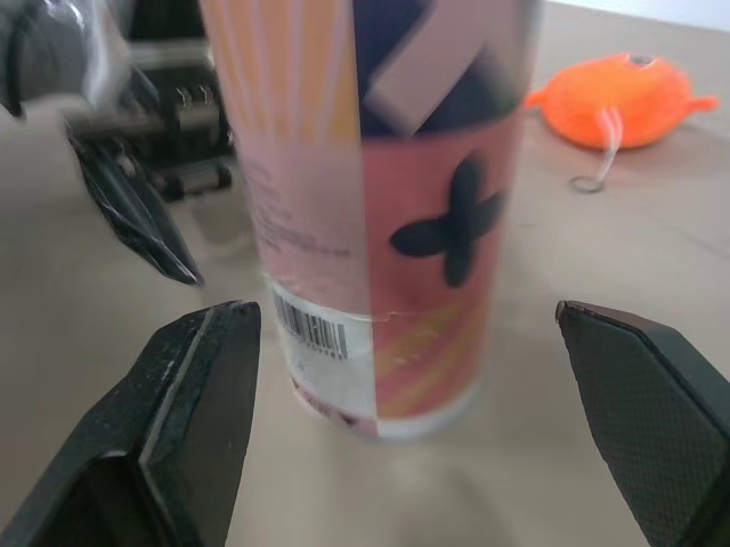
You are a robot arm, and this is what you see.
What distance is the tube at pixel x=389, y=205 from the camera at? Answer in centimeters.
9.1 centimeters
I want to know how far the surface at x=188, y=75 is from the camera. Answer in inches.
7.4 inches
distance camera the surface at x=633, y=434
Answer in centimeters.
7.3 centimeters
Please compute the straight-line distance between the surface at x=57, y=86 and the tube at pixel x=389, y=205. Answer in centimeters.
16.4 centimeters
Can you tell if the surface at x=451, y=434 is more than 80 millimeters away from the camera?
Yes
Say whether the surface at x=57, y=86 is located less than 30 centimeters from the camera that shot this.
Yes
